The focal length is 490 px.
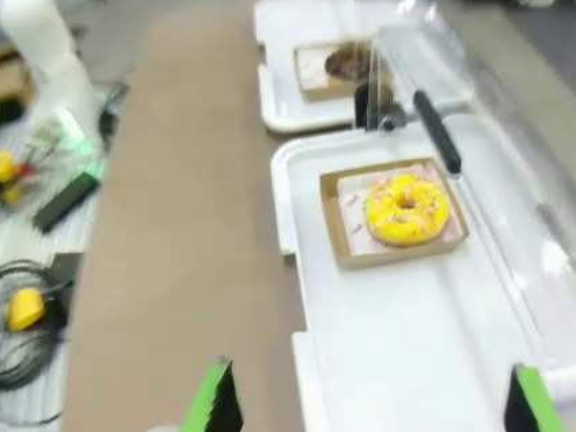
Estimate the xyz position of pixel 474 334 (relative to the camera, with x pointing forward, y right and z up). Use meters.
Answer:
(0.432, 0.174, -0.112)

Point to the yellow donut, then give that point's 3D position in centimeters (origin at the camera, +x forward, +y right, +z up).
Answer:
[404, 208], at (53.2, 12.7, 0.9)

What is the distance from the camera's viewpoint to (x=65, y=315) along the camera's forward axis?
69.5 centimetres

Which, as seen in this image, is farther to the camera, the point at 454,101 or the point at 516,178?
the point at 454,101

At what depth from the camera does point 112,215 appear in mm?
637

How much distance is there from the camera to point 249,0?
106.0 cm

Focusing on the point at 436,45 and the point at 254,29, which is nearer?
the point at 436,45

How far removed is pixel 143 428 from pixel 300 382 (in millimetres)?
163

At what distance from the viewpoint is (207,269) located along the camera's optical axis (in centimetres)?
54.9

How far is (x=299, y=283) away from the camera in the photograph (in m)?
0.488

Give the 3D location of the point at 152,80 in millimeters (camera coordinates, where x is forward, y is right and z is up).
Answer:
(866, -252, 248)

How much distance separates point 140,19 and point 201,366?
129.59 inches

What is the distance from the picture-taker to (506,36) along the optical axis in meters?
2.473

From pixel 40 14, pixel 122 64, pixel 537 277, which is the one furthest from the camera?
pixel 122 64

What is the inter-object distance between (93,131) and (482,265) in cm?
84.4

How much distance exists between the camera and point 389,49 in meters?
0.471

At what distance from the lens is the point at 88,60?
2.917 meters

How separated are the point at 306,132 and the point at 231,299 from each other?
27.9cm
